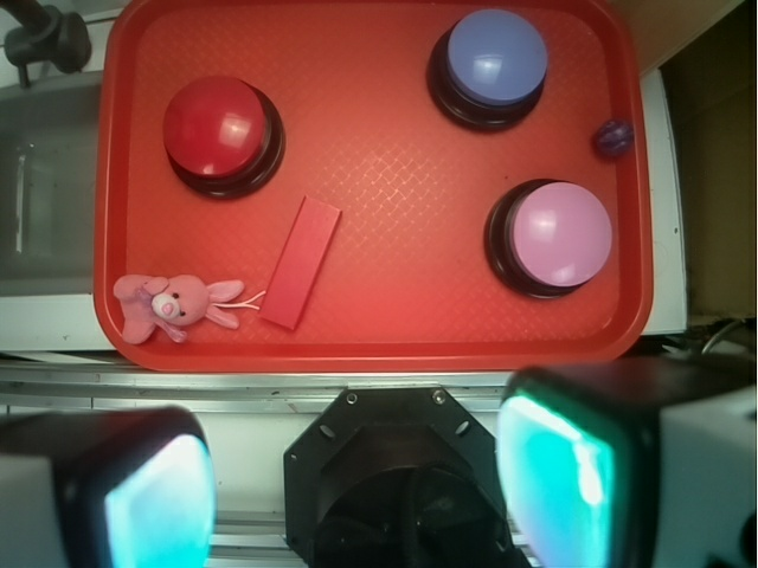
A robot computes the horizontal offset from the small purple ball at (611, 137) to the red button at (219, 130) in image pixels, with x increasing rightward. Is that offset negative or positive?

negative

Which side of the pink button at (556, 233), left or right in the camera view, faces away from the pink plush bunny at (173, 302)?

right

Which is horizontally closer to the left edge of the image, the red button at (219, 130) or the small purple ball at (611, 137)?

the red button

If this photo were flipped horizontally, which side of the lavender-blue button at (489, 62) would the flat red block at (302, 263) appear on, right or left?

right

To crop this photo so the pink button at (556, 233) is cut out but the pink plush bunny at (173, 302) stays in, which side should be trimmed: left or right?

right

